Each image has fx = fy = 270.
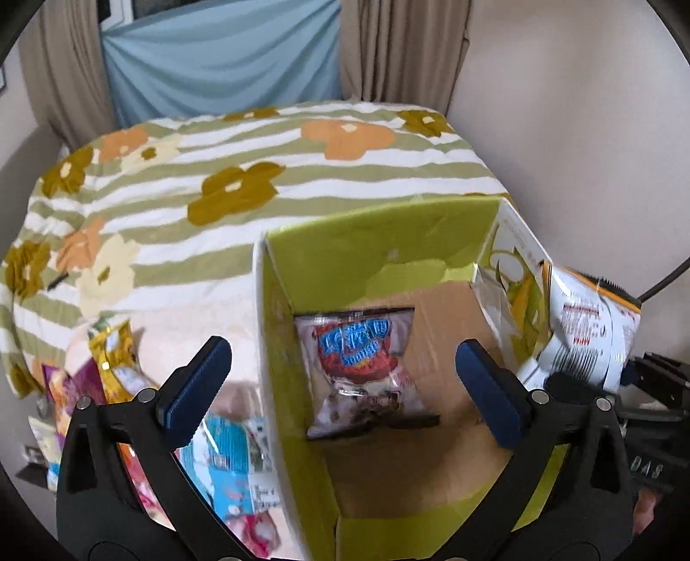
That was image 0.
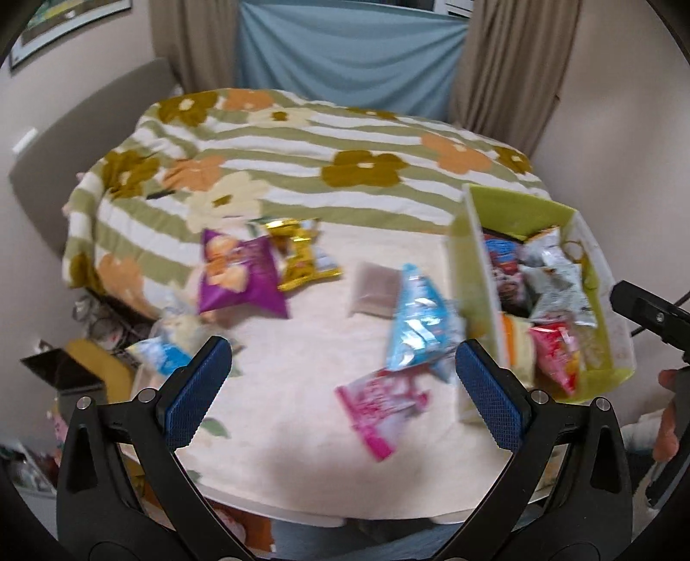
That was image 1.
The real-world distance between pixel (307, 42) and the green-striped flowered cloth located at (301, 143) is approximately 79 centimetres.
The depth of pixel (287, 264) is 35 centimetres.
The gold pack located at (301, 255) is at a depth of 35 centimetres.
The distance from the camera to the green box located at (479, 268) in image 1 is 27 centimetres.
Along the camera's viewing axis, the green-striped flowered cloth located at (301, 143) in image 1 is 89 centimetres out.
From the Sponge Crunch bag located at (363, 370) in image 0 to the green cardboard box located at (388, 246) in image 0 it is 12 centimetres.
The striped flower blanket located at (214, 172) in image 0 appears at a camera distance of 70 centimetres.
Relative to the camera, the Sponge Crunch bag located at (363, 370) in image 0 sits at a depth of 20 centimetres.
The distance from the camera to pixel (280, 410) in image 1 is 27 centimetres.
